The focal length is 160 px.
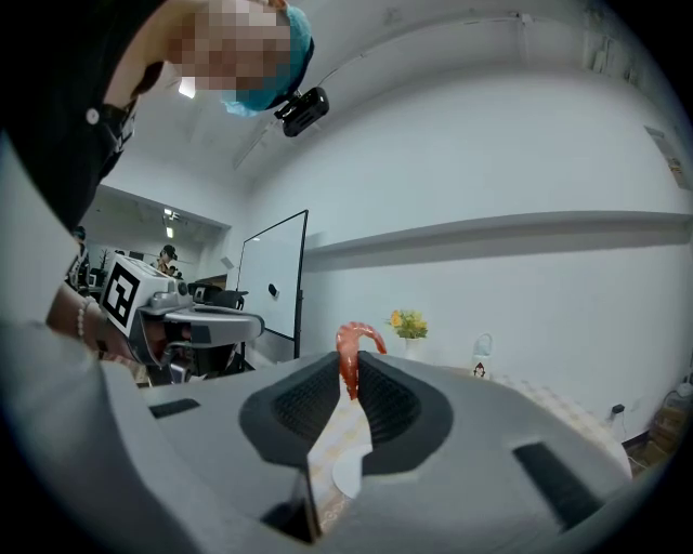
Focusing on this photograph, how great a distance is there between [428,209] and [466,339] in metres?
0.70

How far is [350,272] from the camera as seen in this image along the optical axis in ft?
3.94

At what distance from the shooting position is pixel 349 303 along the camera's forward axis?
1.17 meters

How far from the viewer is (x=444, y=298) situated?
0.80m

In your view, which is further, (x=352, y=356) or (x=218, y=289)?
(x=218, y=289)

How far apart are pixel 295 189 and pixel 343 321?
4.693 ft

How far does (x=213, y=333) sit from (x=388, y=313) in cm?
95.9

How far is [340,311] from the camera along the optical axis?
120.4cm

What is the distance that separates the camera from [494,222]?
615mm

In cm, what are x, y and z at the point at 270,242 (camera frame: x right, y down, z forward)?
(-69.0, -27.9, 137.9)

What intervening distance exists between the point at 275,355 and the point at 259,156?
9.323 feet

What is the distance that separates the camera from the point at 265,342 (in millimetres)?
1756

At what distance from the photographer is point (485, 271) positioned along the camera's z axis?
0.69 m

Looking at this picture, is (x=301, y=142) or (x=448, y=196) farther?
(x=301, y=142)

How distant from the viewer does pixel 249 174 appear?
95.63 inches

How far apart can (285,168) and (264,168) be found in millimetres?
813

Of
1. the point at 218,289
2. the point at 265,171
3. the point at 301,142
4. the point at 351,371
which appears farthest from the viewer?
the point at 265,171

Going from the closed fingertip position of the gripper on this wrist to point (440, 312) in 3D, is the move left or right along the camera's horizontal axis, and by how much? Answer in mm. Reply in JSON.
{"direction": "right", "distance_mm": 511}

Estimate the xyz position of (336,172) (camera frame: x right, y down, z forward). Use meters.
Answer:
(-0.090, -0.857, 1.251)

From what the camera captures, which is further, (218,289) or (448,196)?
(218,289)

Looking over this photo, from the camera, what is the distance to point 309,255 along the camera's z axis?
149.7cm

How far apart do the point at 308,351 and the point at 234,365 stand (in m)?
0.72

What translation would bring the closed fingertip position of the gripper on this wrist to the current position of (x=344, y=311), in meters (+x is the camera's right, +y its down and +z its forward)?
(-0.008, 0.221, 1.072)

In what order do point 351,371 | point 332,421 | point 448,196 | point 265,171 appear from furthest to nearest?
1. point 265,171
2. point 448,196
3. point 332,421
4. point 351,371

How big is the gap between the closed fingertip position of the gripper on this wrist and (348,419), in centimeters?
47.4

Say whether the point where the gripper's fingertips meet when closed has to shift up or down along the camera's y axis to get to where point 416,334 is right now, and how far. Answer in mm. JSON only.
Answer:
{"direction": "down", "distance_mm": 197}

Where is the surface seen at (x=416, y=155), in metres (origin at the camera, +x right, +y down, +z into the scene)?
(0.435, -0.743, 0.846)
